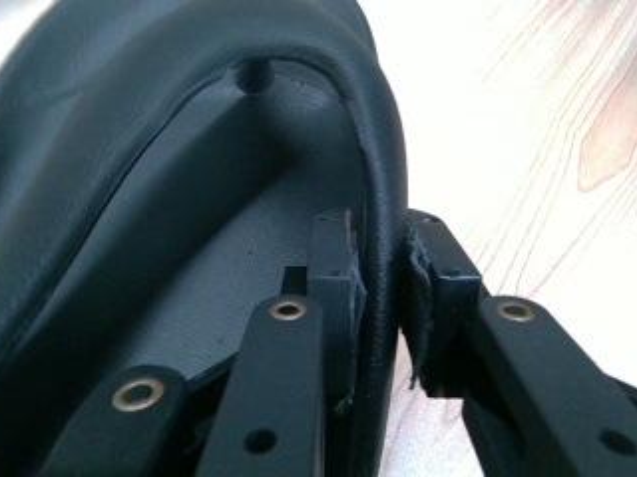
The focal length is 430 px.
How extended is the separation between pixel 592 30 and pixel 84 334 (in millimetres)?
248

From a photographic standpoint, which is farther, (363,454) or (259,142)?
(259,142)

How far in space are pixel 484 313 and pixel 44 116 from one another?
0.128 meters

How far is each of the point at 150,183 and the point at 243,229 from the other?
0.098 ft

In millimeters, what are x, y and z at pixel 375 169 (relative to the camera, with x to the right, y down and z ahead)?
(13, -15, 97)

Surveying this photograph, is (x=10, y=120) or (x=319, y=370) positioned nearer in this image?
(x=319, y=370)

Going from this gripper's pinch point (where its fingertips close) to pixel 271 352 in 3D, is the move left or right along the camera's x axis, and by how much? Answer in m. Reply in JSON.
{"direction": "left", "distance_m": 0.020}

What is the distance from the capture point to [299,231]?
12.8 centimetres

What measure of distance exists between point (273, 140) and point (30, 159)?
6.8 cm

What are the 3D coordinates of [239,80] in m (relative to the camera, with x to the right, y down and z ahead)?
(-0.025, -0.051, 0.140)

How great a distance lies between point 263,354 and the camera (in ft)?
0.208

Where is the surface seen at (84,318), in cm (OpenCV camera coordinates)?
(-5.9, 2.0, 11.0)

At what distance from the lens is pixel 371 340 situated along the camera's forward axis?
8.7 cm

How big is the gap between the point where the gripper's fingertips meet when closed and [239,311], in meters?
0.041

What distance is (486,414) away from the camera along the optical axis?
0.226 feet

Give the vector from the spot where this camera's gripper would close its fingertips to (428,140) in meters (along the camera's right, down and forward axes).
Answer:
(0.029, -0.039, 0.052)

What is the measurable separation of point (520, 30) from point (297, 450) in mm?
211

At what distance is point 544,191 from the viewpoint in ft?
0.547

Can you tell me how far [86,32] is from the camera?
5.48 inches

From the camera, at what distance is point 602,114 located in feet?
0.615

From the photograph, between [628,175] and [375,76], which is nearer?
[375,76]

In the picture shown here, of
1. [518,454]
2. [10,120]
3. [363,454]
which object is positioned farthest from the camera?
[10,120]

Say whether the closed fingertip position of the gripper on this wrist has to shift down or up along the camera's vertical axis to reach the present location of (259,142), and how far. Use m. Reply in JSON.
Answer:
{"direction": "up", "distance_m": 0.033}

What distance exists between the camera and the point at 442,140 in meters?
0.165

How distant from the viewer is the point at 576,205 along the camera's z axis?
6.60 inches

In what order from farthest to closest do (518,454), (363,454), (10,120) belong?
(10,120) > (363,454) > (518,454)

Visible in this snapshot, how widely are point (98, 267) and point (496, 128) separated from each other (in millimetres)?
151
